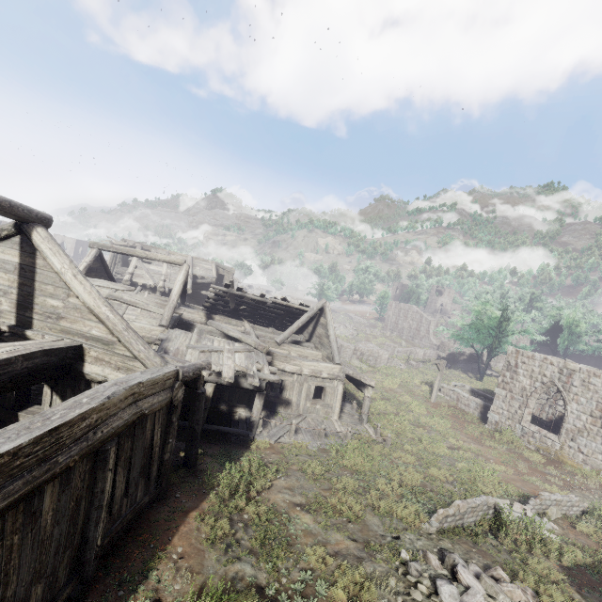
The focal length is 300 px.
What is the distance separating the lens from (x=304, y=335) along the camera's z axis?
23.1 meters

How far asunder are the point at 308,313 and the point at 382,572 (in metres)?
14.1

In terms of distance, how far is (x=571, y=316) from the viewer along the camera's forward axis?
127 ft

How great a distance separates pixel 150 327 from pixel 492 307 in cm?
3364

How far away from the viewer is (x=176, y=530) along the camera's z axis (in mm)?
6660

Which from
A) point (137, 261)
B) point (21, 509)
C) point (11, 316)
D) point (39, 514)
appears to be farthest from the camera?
point (137, 261)

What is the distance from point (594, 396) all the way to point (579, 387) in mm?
710

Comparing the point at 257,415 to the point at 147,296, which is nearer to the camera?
the point at 257,415

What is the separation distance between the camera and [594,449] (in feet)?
52.1

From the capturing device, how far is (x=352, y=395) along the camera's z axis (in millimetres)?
23391

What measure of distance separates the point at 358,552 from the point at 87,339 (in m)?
8.16

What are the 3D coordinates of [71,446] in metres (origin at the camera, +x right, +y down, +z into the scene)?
(-3.25, 2.05, 4.25)

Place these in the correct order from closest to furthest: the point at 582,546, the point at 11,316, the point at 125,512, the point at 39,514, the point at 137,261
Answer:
the point at 39,514 < the point at 125,512 < the point at 11,316 < the point at 582,546 < the point at 137,261

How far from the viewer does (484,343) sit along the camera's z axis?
3306 cm

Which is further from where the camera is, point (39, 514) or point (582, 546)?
point (582, 546)

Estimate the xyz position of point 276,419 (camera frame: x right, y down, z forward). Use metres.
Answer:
(-1.25, 5.95, 15.06)

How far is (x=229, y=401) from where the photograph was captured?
15.1 m

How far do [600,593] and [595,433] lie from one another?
40.8 ft

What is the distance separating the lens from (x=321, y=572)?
6.35 meters

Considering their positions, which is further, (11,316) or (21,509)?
(11,316)

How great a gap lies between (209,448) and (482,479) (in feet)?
37.8

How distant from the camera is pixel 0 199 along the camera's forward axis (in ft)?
21.9

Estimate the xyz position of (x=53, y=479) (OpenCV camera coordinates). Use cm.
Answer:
(-331, 238, 402)
